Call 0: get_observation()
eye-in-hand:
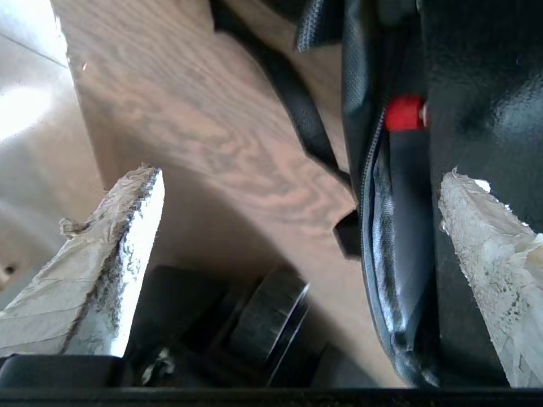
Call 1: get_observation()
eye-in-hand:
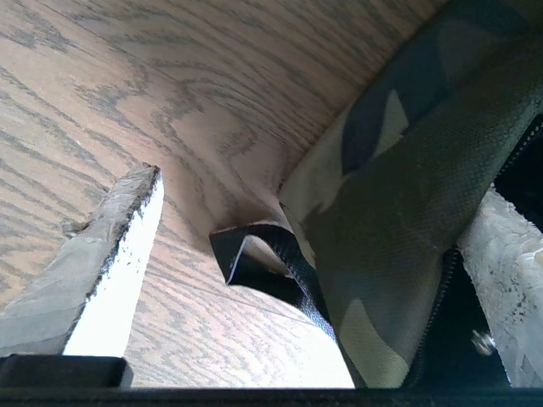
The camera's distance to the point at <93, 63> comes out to seventeen centimetres.
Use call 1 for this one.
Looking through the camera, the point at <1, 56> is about sixteen centimetres away.
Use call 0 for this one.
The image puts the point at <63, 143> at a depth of sixty-three centimetres.
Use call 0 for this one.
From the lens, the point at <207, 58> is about thirty-six centimetres away.
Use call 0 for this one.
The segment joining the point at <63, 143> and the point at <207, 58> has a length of forty centimetres.
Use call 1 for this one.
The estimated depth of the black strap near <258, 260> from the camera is twenty-five centimetres.
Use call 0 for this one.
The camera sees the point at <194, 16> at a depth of thirty-four centimetres.
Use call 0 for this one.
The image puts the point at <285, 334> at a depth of forty-five centimetres.
